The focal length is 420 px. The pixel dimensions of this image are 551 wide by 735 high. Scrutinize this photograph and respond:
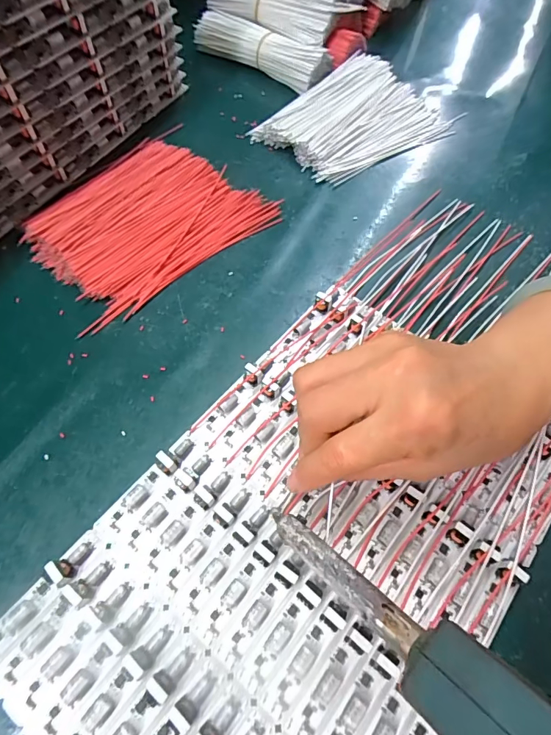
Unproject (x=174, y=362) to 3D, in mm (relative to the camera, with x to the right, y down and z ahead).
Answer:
(-68, -3, 283)

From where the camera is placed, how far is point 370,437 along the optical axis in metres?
0.181

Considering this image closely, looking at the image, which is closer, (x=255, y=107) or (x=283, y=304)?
(x=283, y=304)

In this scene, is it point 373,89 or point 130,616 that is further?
point 373,89

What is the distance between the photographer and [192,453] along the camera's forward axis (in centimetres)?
25.1

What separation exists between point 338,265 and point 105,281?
0.175 metres

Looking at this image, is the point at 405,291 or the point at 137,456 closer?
the point at 137,456

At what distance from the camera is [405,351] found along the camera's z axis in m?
0.187

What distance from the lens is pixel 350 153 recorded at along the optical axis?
377 millimetres

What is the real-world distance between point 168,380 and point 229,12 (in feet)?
1.344

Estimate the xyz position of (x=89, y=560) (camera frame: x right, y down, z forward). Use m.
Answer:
(-0.099, 0.102, 0.222)

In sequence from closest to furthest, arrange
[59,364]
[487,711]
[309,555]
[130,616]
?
[487,711] < [309,555] < [130,616] < [59,364]

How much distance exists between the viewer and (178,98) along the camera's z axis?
0.418 m

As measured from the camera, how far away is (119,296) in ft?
0.986

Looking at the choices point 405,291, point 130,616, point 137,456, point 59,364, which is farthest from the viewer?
point 405,291

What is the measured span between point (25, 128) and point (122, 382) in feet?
0.659

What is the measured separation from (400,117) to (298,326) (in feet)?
0.877

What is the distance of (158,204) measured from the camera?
1.090ft

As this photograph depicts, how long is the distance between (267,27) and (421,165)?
0.737ft

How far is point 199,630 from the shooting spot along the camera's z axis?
0.210 meters

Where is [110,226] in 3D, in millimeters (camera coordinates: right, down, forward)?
(-125, -107, 318)

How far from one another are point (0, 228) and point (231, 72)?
11.27 inches

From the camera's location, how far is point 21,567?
22.3cm
